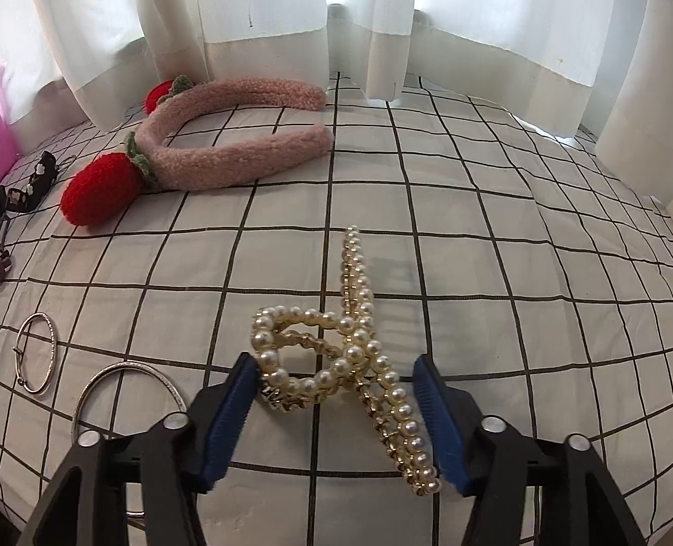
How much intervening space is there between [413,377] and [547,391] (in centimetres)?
6.9

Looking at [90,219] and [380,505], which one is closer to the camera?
[380,505]

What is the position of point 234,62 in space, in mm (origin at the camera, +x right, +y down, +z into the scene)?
(-91, -193, 227)

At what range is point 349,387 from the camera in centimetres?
11.5

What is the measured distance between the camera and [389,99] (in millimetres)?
253

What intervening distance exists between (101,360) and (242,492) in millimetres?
96

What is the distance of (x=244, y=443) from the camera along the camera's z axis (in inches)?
4.12

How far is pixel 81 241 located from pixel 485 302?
0.842ft

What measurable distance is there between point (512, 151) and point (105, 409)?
0.331 meters

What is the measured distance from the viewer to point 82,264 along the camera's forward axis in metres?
0.154

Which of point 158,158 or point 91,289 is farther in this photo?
point 158,158

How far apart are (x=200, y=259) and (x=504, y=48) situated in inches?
13.46

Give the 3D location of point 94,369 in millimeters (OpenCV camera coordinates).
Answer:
(-122, 47, 117)

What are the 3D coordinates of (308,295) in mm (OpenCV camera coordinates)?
(-13, 10, 143)

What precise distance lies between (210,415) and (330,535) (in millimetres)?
66

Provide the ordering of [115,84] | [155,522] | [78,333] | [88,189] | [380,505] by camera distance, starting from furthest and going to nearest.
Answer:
[115,84], [88,189], [78,333], [380,505], [155,522]

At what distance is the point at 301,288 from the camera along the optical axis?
145 millimetres

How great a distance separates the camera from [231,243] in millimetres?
161

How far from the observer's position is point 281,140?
0.181m

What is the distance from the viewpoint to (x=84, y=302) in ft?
0.455

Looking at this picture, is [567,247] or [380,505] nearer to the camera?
[380,505]

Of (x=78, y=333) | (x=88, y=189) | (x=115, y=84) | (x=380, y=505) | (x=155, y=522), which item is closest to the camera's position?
(x=155, y=522)

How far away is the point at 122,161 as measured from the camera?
16.5cm
